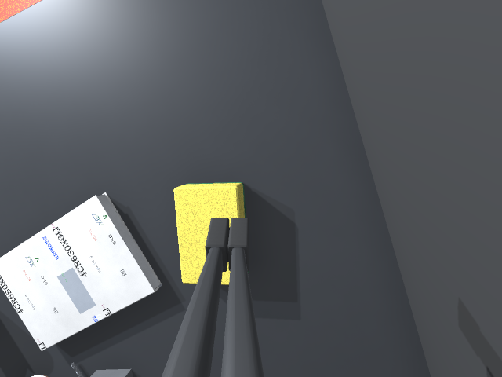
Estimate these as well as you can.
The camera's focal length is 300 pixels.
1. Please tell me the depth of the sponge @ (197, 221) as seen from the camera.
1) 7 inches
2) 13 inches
2
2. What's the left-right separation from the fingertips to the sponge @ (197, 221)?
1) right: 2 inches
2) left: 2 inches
2
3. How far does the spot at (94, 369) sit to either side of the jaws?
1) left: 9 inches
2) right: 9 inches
1
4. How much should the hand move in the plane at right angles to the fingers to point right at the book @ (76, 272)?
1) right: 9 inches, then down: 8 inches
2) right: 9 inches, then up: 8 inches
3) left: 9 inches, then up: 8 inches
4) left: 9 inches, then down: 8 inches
4
